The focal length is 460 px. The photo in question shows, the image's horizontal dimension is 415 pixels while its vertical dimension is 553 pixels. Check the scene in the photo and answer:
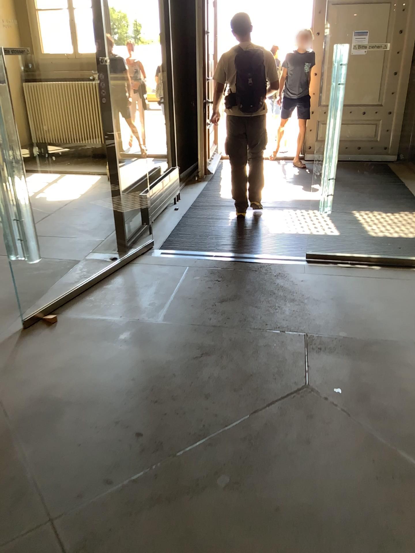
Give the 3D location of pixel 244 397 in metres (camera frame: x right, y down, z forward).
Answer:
(0.18, 0.60, 2.18)

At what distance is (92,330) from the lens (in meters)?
2.75

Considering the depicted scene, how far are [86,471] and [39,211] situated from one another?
343 centimetres

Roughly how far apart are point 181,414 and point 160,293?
121cm

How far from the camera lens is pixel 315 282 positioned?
10.7 feet

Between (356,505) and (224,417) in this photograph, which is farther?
(224,417)

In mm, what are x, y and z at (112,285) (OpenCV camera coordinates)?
(-678, 106, 3311)

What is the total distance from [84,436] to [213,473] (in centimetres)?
59

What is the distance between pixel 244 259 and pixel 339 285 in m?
0.80

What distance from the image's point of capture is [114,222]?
3.76 metres

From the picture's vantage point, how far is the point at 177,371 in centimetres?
237

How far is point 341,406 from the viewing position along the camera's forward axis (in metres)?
2.11

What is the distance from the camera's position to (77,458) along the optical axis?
1.86 m

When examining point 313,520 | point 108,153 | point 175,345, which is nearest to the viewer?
point 313,520

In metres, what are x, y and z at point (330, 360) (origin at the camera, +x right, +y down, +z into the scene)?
(0.66, 0.48, 2.44)

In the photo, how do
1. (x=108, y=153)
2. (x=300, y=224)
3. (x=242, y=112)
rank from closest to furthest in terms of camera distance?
(x=108, y=153) < (x=242, y=112) < (x=300, y=224)

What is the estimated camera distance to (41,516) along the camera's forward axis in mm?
1624

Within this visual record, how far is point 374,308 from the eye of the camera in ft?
9.51

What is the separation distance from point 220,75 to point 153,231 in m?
1.55

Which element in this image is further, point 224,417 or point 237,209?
point 237,209

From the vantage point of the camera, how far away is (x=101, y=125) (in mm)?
3514

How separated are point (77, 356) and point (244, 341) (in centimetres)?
93
